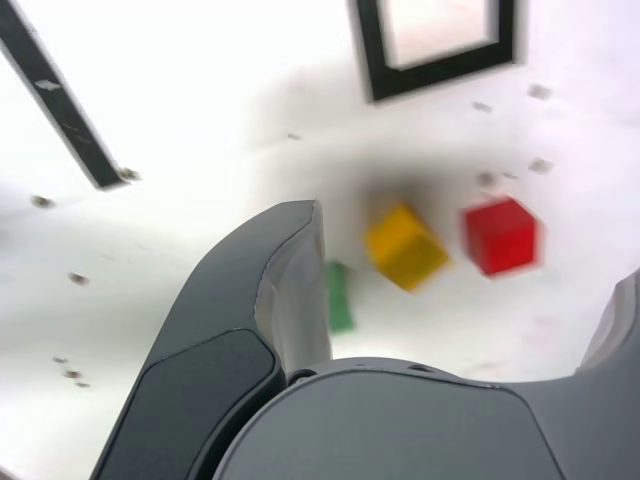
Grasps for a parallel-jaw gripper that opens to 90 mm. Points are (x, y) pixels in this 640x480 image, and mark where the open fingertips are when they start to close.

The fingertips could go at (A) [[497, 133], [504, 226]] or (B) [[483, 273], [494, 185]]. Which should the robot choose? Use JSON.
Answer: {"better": "B", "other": "finger_hits_object"}

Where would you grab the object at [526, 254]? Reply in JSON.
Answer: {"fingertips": [[446, 245], [542, 217]]}

